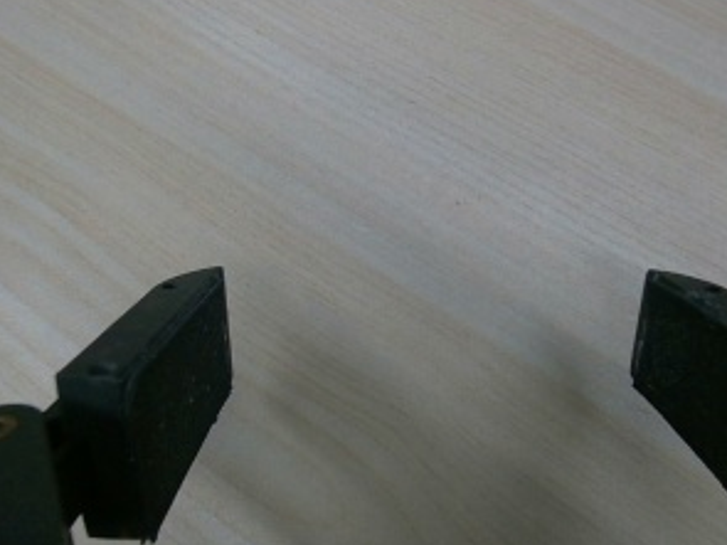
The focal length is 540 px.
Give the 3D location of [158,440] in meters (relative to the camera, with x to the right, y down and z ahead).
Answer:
(-0.026, 0.022, 0.070)

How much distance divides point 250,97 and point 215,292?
66 mm

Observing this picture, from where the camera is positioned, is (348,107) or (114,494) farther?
(348,107)

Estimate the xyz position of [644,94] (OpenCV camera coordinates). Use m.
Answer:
(0.070, -0.044, 0.129)

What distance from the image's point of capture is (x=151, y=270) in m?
0.125

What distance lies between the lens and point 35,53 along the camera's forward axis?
140 millimetres

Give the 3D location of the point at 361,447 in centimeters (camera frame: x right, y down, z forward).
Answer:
(0.0, 3.7, 11.4)

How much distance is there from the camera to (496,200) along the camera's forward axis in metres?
0.125

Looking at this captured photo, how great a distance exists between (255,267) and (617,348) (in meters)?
0.083

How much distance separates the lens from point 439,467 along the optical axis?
11.2cm

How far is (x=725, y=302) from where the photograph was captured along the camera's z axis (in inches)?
3.11

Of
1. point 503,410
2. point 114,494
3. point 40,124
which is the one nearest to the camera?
point 114,494

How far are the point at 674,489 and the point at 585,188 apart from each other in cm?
6.8

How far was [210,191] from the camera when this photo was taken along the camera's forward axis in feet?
0.423

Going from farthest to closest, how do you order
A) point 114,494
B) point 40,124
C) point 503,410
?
1. point 40,124
2. point 503,410
3. point 114,494

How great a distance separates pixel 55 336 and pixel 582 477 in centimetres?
11.9

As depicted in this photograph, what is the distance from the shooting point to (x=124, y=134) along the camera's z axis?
133 mm

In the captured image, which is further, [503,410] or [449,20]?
[449,20]

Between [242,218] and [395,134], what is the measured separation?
42mm

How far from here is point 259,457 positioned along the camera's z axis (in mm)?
115

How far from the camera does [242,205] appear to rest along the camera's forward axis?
0.419 feet

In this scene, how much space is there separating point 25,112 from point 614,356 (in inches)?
6.04

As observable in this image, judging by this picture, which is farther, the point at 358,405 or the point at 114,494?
the point at 358,405
